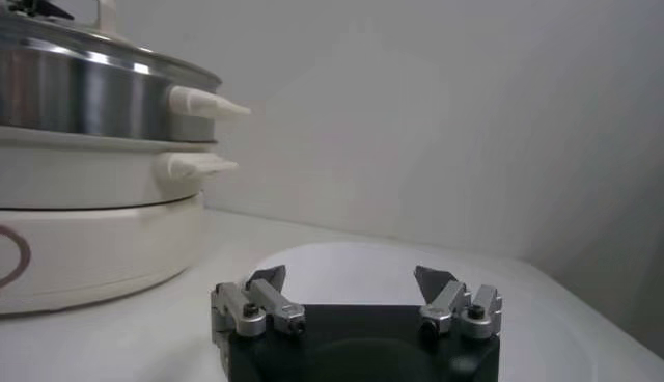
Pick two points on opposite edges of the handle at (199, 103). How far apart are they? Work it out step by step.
True span ≈ 8.2 cm
Edge pixels: (169, 98), (250, 112)
Span in pixels = sqrt((250 - 169)^2 + (112 - 98)^2) = 82 px
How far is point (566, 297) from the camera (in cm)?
49.9
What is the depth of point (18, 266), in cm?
24.7
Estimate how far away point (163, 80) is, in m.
0.289
